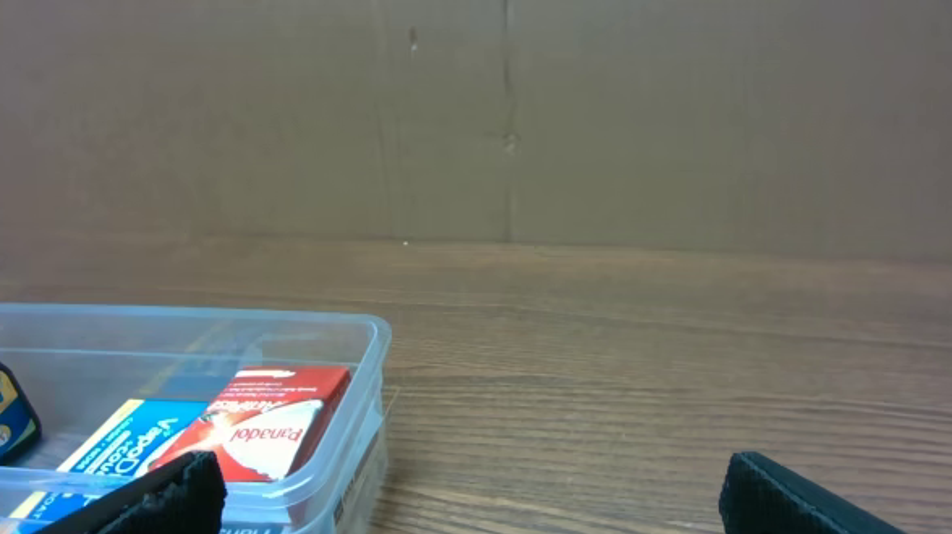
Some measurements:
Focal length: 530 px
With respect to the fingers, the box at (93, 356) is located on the left.
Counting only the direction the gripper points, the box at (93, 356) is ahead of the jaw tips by 224 mm.
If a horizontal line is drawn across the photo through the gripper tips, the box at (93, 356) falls above it.
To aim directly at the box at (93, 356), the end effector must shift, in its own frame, down.
